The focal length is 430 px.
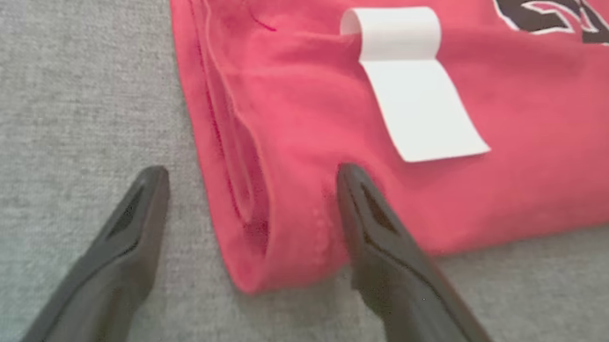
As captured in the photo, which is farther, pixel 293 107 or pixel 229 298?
pixel 293 107

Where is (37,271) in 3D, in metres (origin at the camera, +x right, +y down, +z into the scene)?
(-0.055, 0.021, 0.084)

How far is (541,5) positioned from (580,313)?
143 mm

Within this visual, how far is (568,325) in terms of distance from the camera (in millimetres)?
130

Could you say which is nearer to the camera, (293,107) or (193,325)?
(193,325)

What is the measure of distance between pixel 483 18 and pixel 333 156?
0.364 feet

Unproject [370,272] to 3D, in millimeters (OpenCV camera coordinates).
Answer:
(13, 20, 87)

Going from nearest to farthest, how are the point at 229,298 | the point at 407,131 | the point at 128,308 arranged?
the point at 128,308
the point at 229,298
the point at 407,131

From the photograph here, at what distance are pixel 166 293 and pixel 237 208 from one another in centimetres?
2.5

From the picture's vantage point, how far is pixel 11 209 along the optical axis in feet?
0.287

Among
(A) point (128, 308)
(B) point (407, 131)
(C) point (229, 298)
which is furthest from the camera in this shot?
(B) point (407, 131)

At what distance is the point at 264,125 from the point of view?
0.369 ft

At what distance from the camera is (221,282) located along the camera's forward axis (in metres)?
0.098

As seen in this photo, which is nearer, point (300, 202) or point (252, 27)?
point (300, 202)

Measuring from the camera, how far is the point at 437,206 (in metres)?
0.122

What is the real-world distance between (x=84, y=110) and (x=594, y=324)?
0.154 meters

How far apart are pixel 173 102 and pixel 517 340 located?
11.1 centimetres

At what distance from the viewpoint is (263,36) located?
132mm

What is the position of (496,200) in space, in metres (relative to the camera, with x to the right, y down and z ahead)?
(0.052, 0.008, 0.126)

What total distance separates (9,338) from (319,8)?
0.125 meters

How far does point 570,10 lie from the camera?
21.5 centimetres

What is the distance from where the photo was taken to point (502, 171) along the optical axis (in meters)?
0.129

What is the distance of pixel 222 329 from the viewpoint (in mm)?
94
